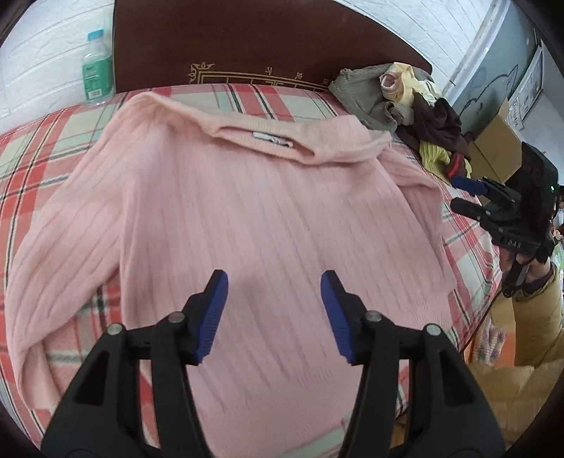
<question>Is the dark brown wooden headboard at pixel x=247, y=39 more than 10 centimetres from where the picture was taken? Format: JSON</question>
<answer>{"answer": true}</answer>
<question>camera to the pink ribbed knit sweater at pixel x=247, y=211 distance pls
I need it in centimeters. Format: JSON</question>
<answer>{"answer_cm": 21.9}</answer>
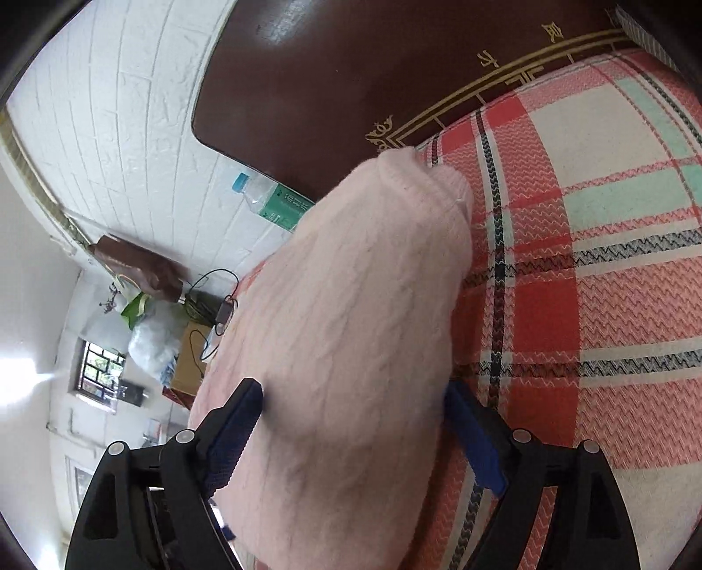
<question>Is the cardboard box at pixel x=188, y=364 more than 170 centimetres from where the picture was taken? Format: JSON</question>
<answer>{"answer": false}</answer>
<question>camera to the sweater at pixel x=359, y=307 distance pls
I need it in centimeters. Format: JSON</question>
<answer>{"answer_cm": 11.1}</answer>
